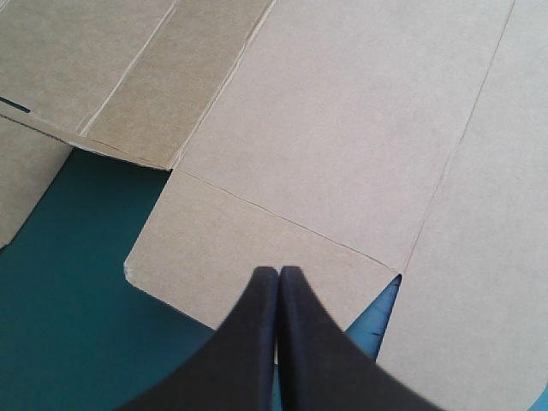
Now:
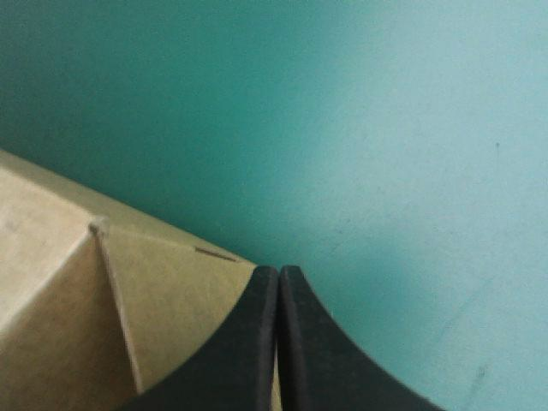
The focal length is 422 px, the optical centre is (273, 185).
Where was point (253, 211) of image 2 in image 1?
out of view
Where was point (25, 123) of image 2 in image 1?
out of view
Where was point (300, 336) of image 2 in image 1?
on the gripper
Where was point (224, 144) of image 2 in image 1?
out of view
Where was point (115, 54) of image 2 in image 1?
out of view
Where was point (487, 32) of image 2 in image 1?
out of view
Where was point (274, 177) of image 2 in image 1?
out of view
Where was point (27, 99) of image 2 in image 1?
out of view
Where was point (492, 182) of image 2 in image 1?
out of view
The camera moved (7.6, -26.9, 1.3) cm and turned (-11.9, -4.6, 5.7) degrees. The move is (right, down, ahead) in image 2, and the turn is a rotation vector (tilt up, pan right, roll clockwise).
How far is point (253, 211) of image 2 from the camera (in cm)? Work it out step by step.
In image 1: out of view, so can't triangulate
Estimated depth ~ 31.2 cm
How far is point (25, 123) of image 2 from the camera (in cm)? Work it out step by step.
In image 1: out of view, so can't triangulate
Estimated depth ~ 37.1 cm
